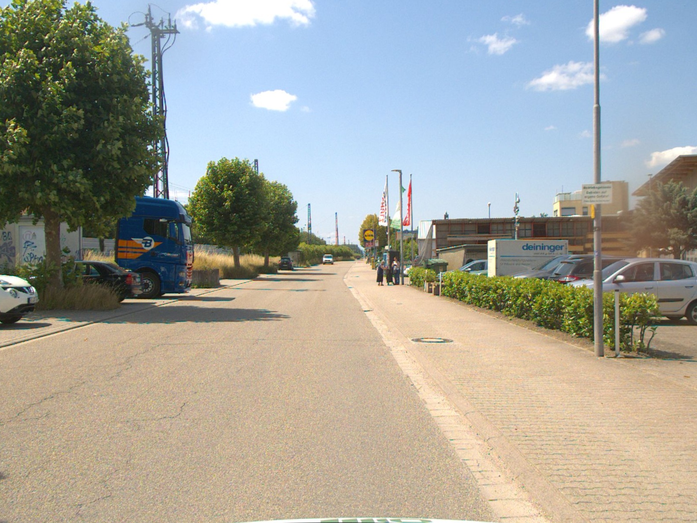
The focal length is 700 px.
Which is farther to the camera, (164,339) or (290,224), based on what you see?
(290,224)

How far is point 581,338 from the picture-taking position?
13.3m

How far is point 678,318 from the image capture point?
1752cm

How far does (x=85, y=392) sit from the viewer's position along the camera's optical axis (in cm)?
812

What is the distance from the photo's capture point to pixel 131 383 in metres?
8.77

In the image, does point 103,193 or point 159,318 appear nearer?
point 159,318

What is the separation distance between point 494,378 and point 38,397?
546 centimetres

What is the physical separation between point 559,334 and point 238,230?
140ft

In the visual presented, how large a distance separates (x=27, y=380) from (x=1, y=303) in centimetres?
684

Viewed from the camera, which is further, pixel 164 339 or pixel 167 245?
pixel 167 245

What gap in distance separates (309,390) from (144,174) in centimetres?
1469

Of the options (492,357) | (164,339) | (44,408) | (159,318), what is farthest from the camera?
(159,318)

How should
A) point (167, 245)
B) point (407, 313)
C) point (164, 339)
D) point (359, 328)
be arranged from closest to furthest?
point (164, 339), point (359, 328), point (407, 313), point (167, 245)

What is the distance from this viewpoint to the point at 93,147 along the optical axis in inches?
790

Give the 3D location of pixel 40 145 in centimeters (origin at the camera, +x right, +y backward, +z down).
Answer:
(-844, -1917, -302)

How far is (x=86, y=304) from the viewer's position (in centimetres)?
2022

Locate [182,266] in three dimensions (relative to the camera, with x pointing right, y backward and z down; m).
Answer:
(-6.44, -27.16, 0.21)

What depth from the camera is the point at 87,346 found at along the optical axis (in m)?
12.4

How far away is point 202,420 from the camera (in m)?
6.80

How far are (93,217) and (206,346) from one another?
1176 centimetres

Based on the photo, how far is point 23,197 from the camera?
61.7 ft

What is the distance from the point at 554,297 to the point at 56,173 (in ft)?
43.6

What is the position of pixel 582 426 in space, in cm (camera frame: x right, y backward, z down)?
(214, -647, 144)
